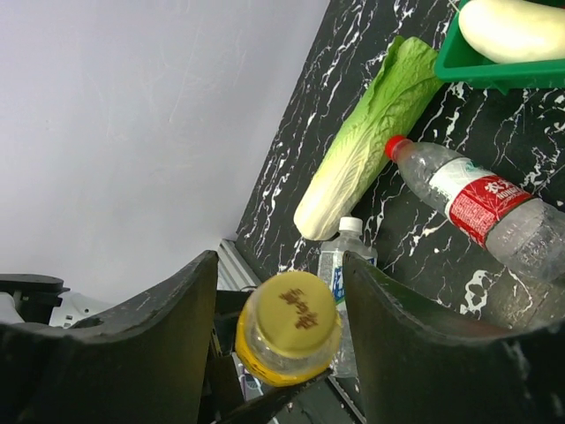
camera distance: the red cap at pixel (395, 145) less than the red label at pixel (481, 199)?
no

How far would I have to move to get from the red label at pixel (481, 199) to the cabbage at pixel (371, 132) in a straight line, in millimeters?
Estimated: 170 millimeters.

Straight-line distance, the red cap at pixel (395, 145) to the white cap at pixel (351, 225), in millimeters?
115 millimeters

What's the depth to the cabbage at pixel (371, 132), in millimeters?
Approximately 435 millimeters.

